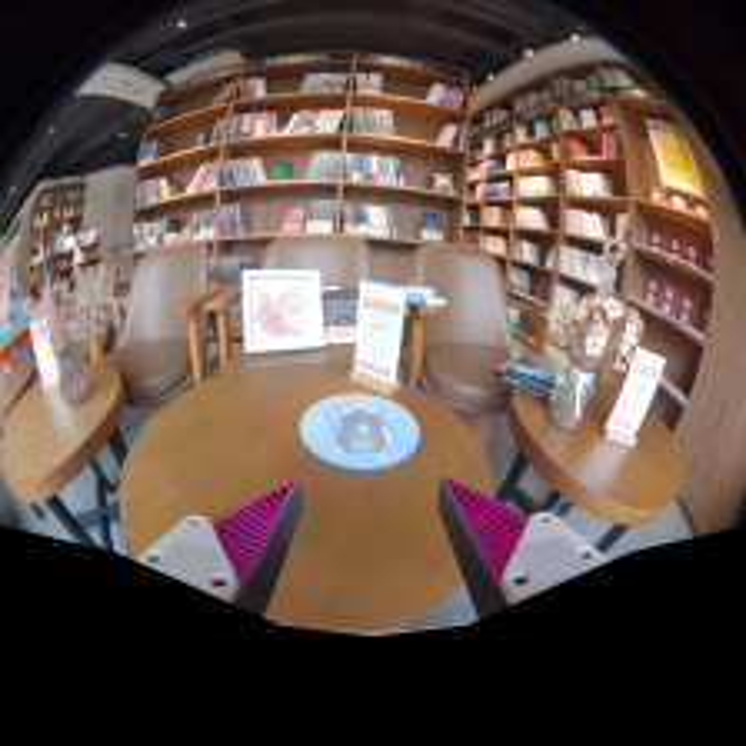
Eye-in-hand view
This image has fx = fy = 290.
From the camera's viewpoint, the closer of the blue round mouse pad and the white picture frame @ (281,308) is the blue round mouse pad.
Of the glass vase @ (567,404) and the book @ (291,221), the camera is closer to the glass vase.
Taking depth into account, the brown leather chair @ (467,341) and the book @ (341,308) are 57.3 centimeters apart.
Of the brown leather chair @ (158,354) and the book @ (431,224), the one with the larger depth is the book.
